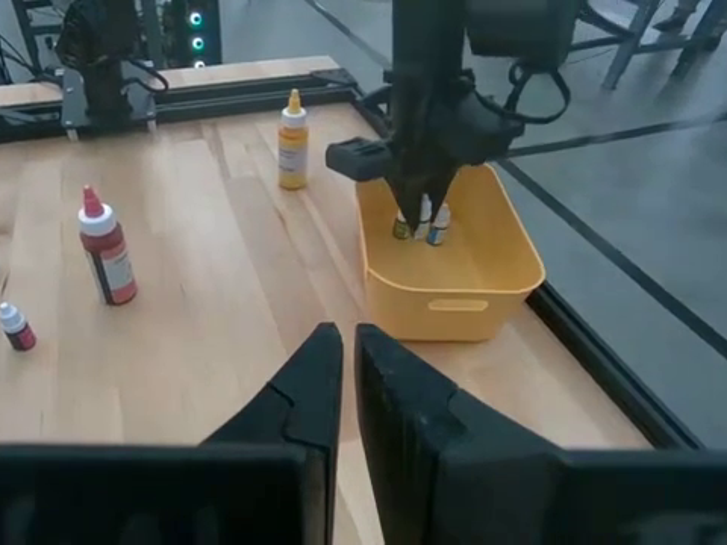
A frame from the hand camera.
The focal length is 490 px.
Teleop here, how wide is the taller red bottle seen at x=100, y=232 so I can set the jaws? about 0.033 metres
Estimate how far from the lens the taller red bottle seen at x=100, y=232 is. about 0.406 metres
